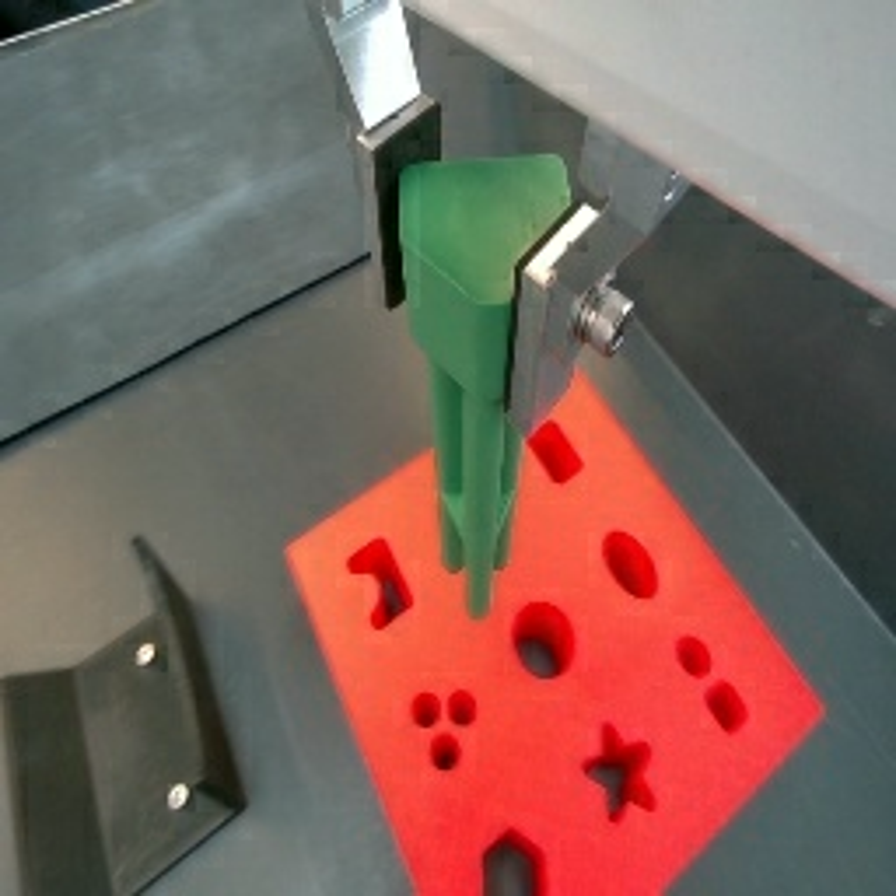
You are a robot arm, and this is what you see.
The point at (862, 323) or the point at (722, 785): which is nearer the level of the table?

point at (722, 785)

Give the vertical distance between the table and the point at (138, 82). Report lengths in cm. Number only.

11.6

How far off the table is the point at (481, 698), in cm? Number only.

4.9

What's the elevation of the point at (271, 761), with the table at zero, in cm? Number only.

0.0

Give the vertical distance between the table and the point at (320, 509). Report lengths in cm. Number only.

0.0

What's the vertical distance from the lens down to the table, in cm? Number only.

36.2

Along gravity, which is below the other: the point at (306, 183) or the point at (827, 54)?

point at (306, 183)

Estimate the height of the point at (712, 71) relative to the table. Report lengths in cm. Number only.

32.7

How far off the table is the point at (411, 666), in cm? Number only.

5.0

